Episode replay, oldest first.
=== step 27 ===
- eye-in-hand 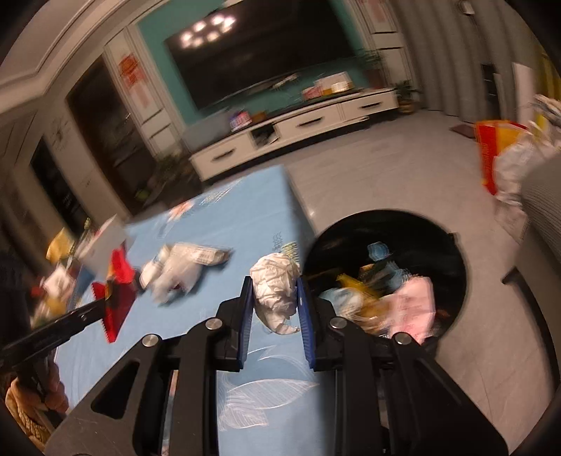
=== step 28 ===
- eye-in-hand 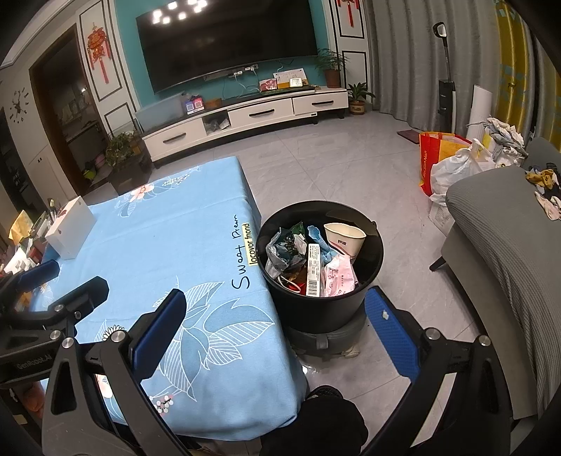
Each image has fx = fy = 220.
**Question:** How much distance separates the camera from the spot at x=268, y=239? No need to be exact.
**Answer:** 0.4 meters.

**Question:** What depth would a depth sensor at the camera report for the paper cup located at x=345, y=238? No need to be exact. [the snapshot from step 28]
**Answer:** 0.4 meters.

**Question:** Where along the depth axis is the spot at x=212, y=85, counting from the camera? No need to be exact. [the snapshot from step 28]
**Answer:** 1.7 meters.

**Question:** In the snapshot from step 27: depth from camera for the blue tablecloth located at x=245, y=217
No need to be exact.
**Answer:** 0.5 meters.

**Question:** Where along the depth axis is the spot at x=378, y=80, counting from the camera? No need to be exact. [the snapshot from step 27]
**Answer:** 1.6 meters.

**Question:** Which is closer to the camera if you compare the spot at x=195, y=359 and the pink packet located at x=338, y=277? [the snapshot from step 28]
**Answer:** The spot at x=195, y=359.

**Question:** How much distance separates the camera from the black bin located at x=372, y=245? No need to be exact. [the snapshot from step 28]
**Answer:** 0.4 meters.

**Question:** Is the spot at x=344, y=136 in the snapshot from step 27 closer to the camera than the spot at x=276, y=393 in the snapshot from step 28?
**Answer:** No.

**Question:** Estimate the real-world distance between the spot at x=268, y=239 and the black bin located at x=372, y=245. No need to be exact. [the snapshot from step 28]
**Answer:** 0.2 meters.

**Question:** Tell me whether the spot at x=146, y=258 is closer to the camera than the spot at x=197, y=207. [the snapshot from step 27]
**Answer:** Yes.

